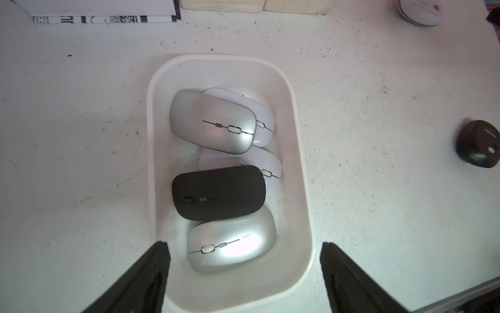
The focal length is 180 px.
> Which sits nearest the claw tips: the matte black mouse at (221,193) or the white mouse at (264,116)? Reply in plain English.
Comparing distances from the fingertips to the matte black mouse at (221,193) and to the white mouse at (264,116), the shorter one belongs to the matte black mouse.
